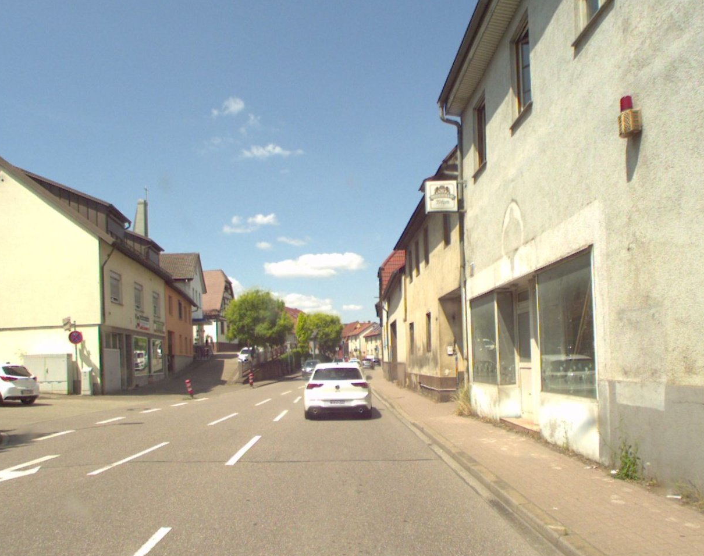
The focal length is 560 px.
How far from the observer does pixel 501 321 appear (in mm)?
12983

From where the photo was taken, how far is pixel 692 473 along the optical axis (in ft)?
15.9

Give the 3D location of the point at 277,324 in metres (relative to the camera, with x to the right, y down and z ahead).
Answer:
(-6.02, 3.74, 44.30)

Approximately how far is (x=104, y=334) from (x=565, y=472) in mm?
24544

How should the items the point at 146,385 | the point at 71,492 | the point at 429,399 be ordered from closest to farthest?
the point at 71,492
the point at 429,399
the point at 146,385

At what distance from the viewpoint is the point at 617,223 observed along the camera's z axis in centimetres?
643

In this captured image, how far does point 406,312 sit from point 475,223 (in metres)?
11.4

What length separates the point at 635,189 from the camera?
6.13 metres

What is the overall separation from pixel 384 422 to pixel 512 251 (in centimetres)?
534

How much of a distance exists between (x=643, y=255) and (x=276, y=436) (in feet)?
24.1

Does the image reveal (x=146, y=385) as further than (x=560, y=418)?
Yes

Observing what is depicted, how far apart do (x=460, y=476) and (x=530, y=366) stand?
11.9ft

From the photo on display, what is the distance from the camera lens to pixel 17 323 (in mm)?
24645

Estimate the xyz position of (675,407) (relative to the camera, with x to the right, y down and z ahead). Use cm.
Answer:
(297, 120, 522)

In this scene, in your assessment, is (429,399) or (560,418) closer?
(560,418)

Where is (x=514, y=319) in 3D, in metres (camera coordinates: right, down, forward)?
(3.09, 0.82, 10.98)

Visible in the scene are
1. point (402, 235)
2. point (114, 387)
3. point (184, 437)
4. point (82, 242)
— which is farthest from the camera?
point (114, 387)

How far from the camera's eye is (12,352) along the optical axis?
2455 cm

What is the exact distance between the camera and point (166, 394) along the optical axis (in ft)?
89.4

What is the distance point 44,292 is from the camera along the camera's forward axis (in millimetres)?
24801

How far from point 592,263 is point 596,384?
144cm

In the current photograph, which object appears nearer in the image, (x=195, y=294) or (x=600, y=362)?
(x=600, y=362)

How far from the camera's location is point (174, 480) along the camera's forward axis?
6676mm
